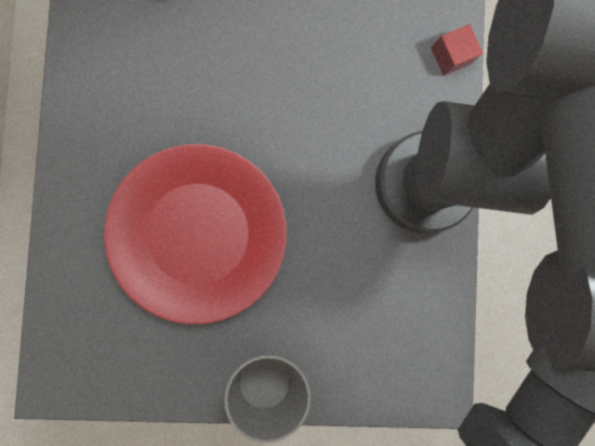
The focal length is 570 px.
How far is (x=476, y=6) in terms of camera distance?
0.735 m

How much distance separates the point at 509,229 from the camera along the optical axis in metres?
1.434

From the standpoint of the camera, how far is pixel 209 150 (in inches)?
26.33

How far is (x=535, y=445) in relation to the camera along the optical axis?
0.442 meters

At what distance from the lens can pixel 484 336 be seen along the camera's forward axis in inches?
55.48

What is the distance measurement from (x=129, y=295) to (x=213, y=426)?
785mm

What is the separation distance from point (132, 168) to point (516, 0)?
0.459 meters

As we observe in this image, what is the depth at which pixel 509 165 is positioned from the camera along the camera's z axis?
0.475 metres

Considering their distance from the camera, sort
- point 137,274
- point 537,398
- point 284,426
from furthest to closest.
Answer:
1. point 137,274
2. point 284,426
3. point 537,398

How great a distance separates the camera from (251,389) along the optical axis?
2.195ft

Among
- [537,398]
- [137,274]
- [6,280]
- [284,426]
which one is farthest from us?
[6,280]

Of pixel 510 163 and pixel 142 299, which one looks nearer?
pixel 510 163

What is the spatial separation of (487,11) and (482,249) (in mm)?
616

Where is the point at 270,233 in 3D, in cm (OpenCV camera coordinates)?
(-3.3, 1.3, 67.4)

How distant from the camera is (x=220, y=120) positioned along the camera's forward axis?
690mm

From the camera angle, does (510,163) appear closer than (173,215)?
Yes

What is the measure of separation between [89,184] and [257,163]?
20.0 centimetres

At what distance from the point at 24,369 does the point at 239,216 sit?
301mm

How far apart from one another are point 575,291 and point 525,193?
11.0cm

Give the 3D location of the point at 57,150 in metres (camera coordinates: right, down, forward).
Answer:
(-0.283, -0.085, 0.668)

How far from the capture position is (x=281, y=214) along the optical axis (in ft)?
2.205

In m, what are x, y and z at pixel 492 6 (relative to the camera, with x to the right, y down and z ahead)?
(0.505, -0.563, 1.469)

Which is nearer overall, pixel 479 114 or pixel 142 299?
pixel 479 114
